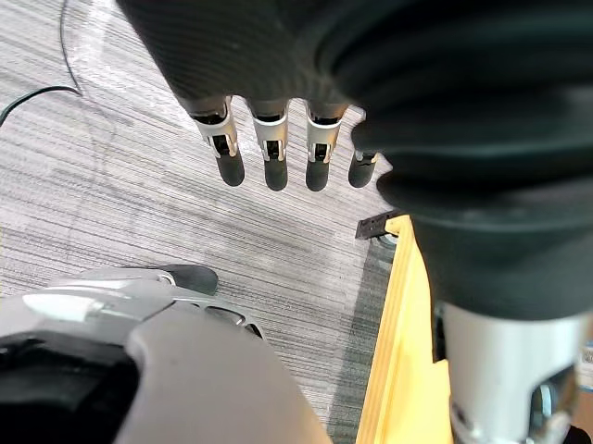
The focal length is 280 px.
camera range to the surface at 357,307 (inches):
26.6
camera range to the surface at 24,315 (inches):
4.8
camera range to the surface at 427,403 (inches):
18.6
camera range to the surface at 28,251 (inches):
19.0
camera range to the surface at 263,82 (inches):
3.4
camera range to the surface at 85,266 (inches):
20.0
